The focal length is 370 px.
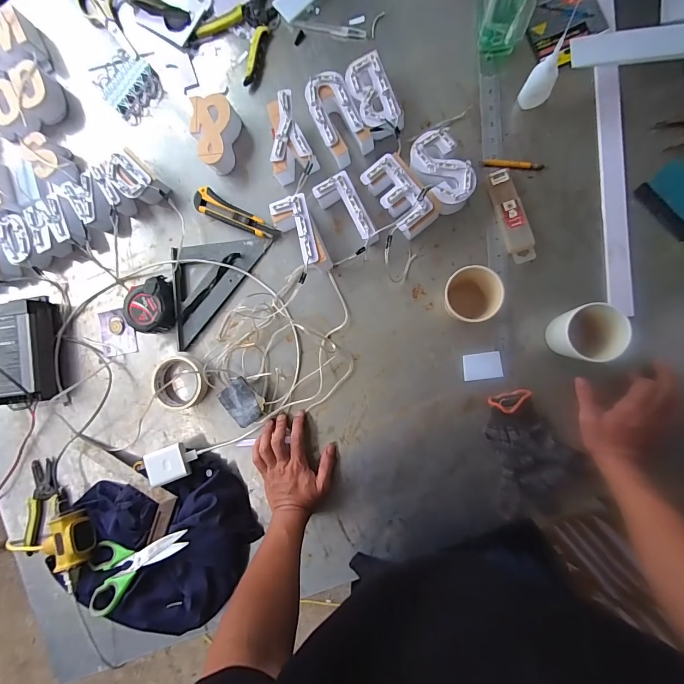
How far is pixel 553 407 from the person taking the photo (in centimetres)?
54.8

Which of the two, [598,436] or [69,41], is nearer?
[598,436]

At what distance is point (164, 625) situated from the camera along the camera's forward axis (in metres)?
0.613

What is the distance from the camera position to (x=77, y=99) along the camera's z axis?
71.4 cm

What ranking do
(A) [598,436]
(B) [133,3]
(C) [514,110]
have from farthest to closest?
(B) [133,3] > (C) [514,110] > (A) [598,436]

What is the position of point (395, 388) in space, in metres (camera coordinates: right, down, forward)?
(0.084, 0.073, 0.576)

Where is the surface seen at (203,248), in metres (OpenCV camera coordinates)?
(-0.237, -0.159, 0.626)

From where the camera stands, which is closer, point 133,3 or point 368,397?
point 368,397

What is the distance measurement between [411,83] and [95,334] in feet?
2.310

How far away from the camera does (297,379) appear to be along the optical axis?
605 millimetres

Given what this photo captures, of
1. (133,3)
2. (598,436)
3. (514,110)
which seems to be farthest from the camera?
(133,3)

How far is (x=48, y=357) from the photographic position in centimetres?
65.6

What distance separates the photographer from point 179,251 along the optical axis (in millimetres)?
622

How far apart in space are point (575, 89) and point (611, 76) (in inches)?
1.85

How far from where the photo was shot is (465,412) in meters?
0.563

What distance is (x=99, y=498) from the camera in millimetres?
630

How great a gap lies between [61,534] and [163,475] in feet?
0.684

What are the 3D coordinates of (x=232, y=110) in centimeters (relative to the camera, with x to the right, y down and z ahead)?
(-18.5, -39.1, 62.1)

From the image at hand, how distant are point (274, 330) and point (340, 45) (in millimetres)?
489

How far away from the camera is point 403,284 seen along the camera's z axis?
1.898ft

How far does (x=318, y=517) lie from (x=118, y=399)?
411mm

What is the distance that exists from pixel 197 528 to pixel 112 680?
1751 millimetres
